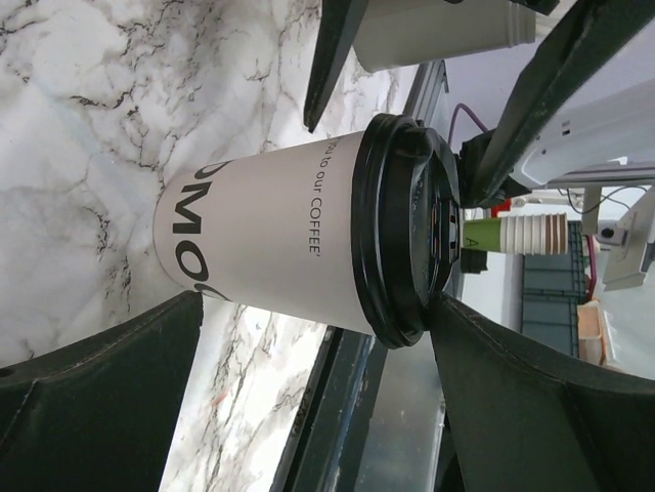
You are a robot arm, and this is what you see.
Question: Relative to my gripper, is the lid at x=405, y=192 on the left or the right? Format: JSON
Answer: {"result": "right"}

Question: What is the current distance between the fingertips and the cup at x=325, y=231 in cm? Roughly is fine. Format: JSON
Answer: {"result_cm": 3}

